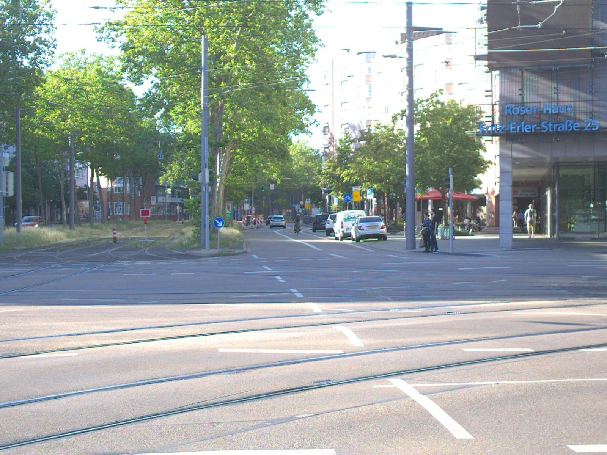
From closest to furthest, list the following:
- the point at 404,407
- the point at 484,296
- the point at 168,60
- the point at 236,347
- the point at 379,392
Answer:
the point at 404,407
the point at 379,392
the point at 236,347
the point at 484,296
the point at 168,60

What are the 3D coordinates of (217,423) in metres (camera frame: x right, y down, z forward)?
(-0.64, 1.47, 9.80)

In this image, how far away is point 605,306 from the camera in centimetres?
2213

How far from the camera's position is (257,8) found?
58.6m

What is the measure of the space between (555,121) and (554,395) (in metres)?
45.4

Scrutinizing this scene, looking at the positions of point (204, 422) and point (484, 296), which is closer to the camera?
point (204, 422)

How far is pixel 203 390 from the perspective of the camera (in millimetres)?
11658

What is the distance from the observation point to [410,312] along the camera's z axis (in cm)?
2070

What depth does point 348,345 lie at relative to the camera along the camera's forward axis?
15322 mm

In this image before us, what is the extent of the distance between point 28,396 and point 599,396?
193 inches

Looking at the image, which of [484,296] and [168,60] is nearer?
[484,296]

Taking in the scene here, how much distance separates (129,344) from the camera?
16.0 metres

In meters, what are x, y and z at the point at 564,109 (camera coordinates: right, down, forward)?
(11.06, -4.97, 54.90)

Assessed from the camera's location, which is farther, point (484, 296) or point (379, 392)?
point (484, 296)

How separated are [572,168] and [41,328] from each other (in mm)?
45081

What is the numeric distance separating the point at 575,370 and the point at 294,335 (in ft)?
15.8

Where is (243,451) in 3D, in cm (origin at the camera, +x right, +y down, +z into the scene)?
(-40, 149, 868)

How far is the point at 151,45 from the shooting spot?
58.3 meters

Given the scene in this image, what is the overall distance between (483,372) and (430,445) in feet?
14.1

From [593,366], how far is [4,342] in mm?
7314

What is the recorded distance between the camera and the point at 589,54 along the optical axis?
53.2 metres

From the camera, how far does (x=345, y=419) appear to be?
9883 millimetres

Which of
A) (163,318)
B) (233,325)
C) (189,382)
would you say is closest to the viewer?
(189,382)
